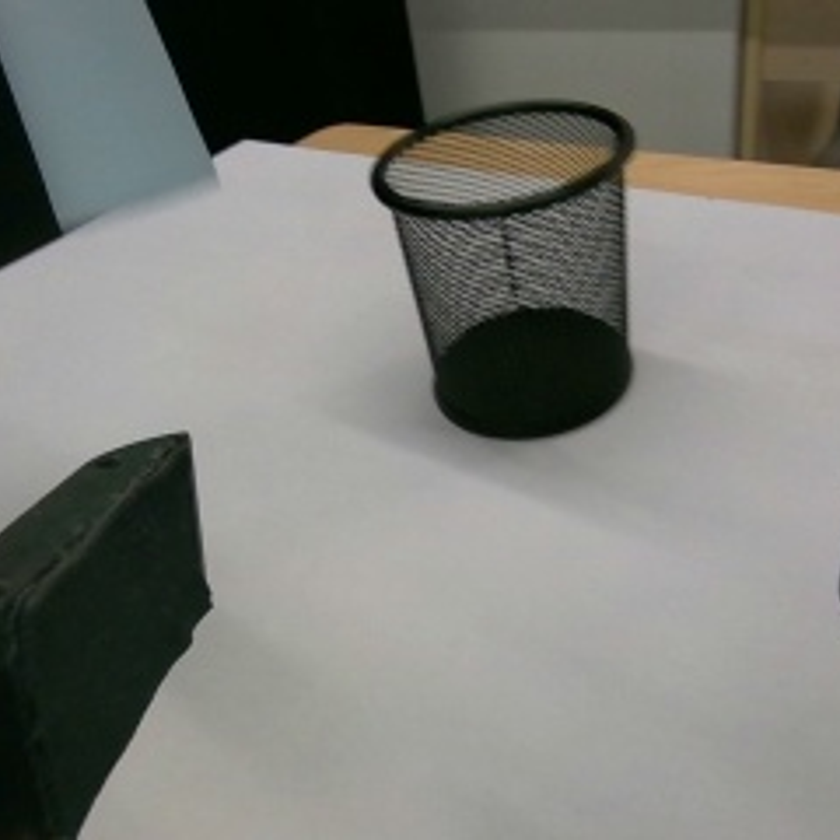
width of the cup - 7.8 cm
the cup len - 12.6 cm
